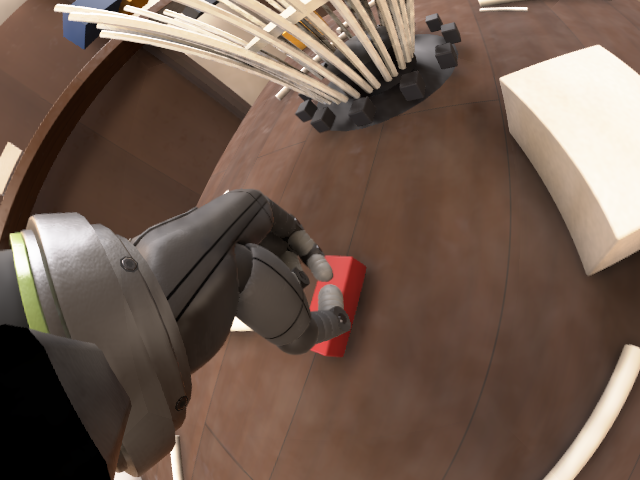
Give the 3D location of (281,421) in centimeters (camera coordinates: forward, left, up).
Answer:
(19.7, 3.7, -17.3)

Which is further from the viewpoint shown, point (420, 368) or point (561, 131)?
point (420, 368)

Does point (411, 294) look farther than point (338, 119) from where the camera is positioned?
No

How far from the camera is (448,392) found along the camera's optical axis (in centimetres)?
13.1

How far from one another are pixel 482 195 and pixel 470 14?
38.6cm

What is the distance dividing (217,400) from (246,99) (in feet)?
6.953

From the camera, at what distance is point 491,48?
8.22 inches

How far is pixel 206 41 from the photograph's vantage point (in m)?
0.178

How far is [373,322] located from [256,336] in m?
0.144

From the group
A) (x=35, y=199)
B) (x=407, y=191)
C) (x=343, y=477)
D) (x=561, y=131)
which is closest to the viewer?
(x=561, y=131)

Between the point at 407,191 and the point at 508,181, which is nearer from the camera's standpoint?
the point at 508,181

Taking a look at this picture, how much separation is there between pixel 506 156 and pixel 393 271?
0.139 m

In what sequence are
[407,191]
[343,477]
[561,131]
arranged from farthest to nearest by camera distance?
[407,191], [343,477], [561,131]

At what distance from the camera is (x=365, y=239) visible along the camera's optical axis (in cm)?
22.8

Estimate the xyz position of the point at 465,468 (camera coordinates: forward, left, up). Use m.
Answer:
(0.096, -0.093, -0.146)

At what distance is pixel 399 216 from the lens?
21.4 cm

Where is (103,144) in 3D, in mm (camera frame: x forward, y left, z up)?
(806, 989, 436)

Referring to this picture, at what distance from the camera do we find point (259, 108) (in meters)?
0.637

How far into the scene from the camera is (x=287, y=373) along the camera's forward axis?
219mm

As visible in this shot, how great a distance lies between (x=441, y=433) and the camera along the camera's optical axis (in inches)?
4.68

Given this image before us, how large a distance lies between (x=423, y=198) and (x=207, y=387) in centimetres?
35.2

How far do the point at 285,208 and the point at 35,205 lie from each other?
1.205 metres

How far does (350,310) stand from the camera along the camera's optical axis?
0.644 feet
